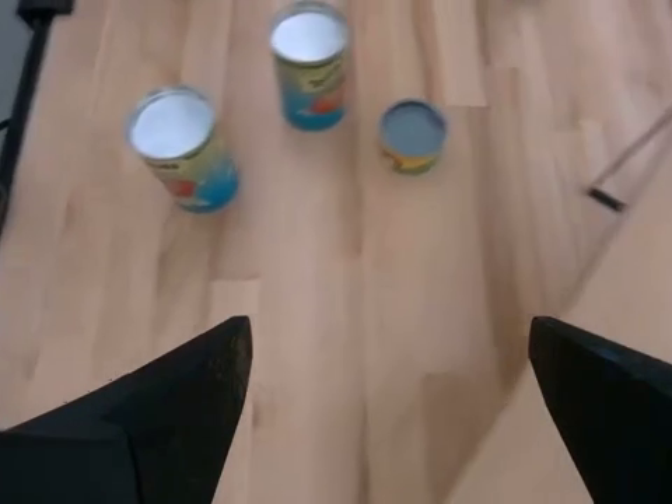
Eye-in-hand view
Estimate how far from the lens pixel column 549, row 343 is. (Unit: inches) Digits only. 3.8
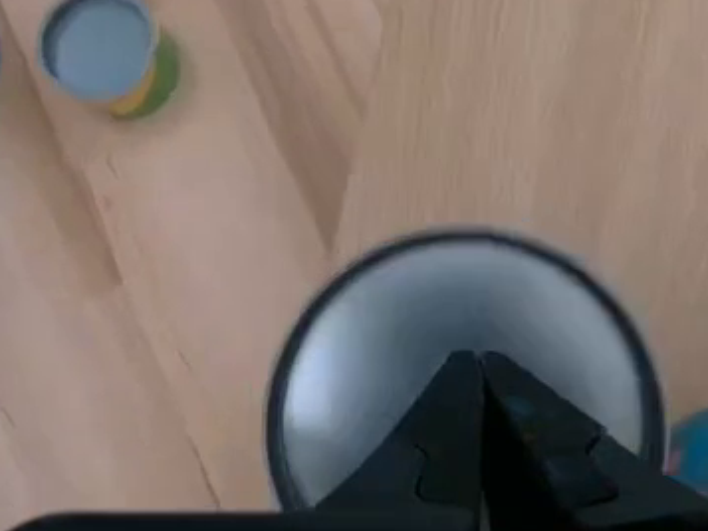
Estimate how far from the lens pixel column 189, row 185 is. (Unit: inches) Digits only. 14.9
